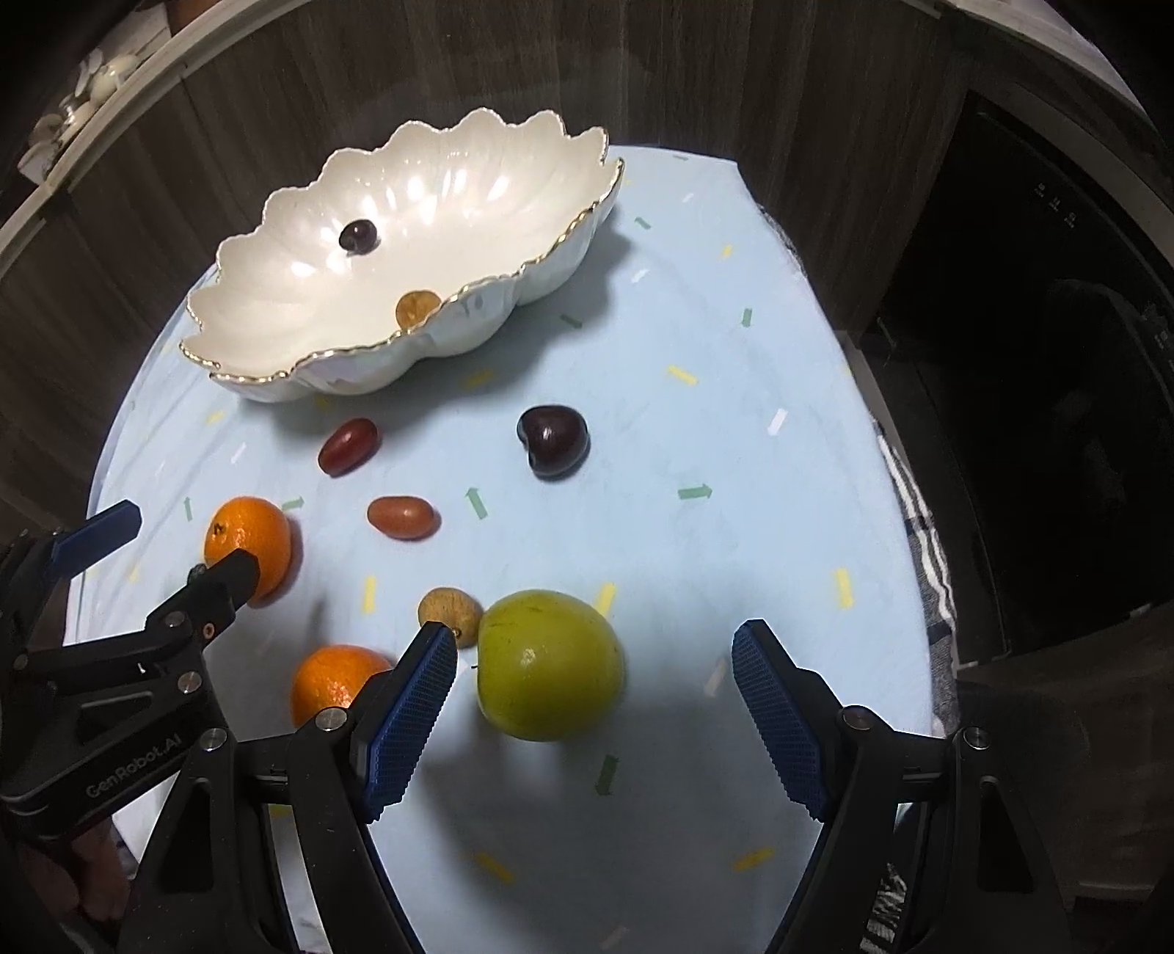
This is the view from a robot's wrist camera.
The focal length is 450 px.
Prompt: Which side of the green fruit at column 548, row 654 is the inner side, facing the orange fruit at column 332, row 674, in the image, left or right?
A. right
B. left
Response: B

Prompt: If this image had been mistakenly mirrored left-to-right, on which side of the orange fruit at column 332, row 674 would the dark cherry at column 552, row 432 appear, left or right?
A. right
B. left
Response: B

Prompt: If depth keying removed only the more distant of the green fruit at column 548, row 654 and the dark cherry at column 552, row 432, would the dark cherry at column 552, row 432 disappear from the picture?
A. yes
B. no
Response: A

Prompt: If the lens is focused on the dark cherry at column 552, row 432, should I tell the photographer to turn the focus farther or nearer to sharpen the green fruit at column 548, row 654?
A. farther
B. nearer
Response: B

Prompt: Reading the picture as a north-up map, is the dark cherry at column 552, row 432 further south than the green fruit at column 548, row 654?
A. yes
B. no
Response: B

